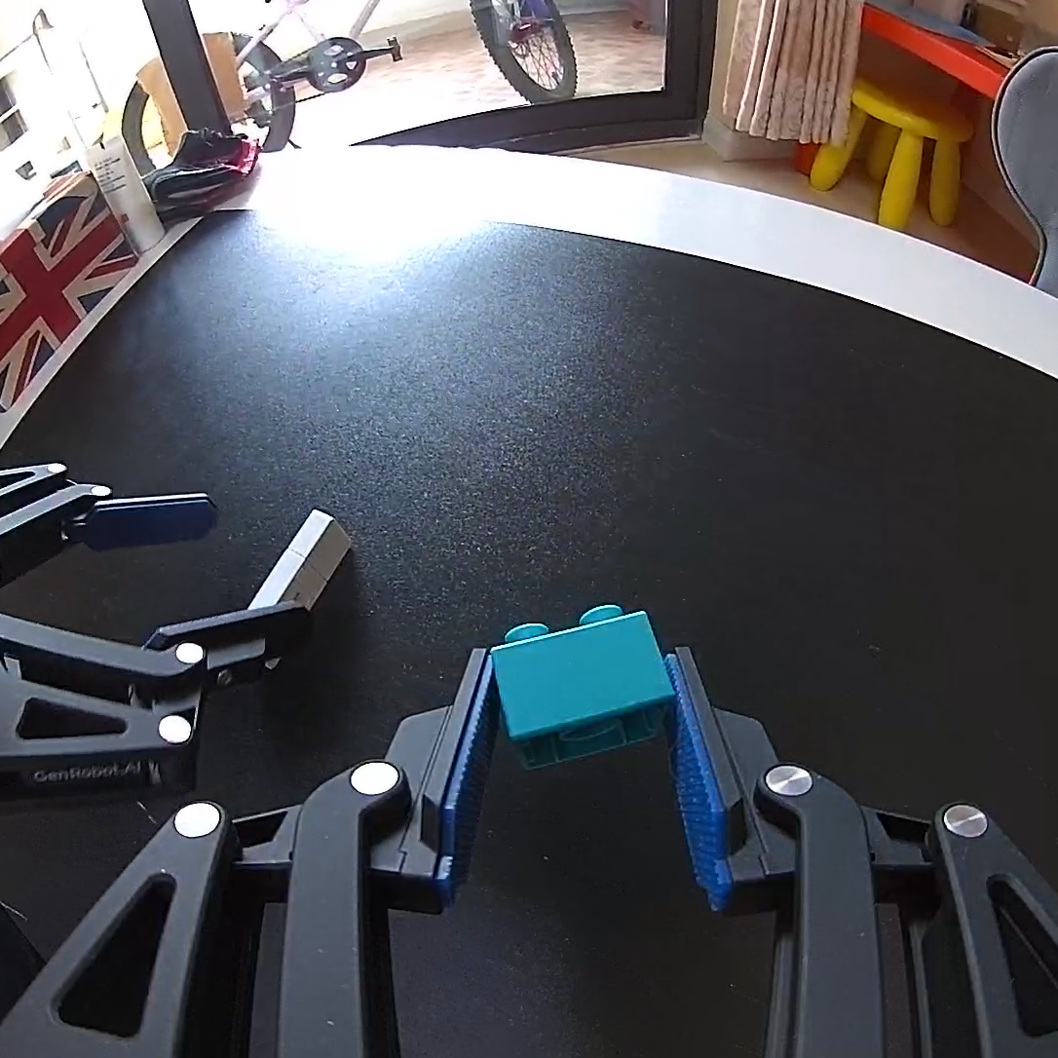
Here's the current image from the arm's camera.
width (the teal toy brick at 579,691) - 31 mm
the bicycle at 519,22 vs the teal toy brick at 579,691 nearer - The teal toy brick
